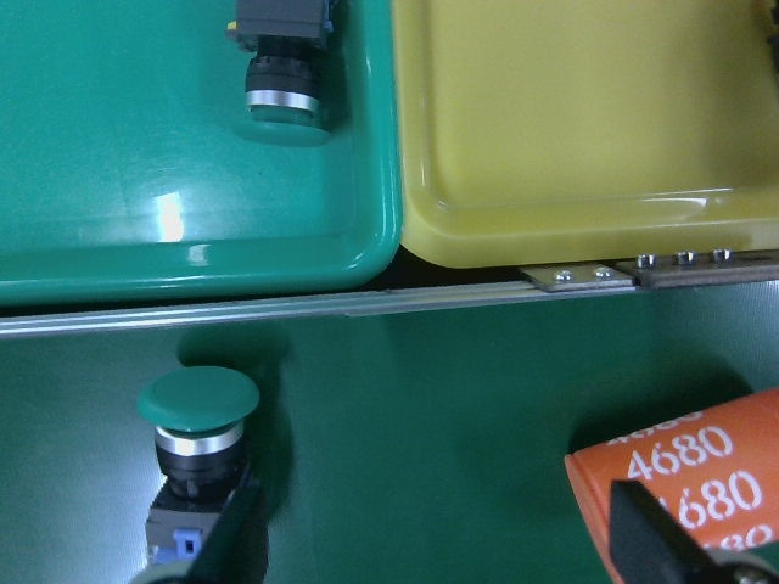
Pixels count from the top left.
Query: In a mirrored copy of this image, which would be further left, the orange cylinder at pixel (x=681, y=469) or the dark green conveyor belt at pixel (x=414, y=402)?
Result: the orange cylinder
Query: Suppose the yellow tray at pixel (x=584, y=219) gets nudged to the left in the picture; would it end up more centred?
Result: yes
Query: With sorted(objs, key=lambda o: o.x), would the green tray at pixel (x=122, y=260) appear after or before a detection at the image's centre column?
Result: before
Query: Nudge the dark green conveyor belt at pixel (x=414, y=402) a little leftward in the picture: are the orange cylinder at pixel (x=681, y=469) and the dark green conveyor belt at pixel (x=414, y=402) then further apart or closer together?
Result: further apart
